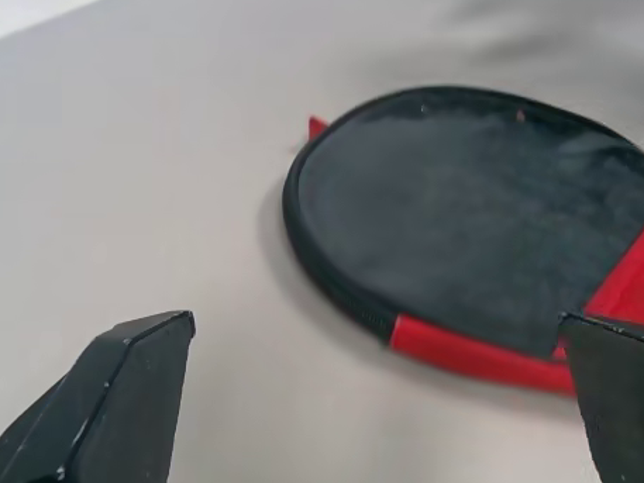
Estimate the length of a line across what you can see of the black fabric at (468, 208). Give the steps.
Actual size ≈ 14.6 cm
Endpoints: (299, 155), (620, 256)
Size in the image = √((620 − 299)² + (256 − 155)²) = 337 px
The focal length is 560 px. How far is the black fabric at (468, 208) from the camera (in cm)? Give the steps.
Depth = focal length × actual size ÷ size in the image = 560 × 14.6 ÷ 337 = 24.3 cm
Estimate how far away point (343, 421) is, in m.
0.183
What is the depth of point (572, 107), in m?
0.323
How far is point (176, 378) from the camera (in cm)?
9.4
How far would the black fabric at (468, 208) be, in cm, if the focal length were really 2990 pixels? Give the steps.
Depth = focal length × actual size ÷ size in the image = 2990 × 14.6 ÷ 337 = 129.5 cm
